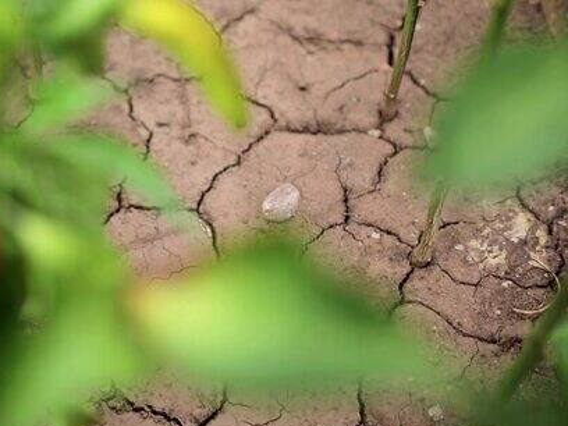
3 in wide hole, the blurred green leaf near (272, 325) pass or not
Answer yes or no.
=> yes
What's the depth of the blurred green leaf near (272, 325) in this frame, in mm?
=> It's 450 mm away.
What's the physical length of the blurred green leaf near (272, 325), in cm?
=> That's around 8.5 cm.
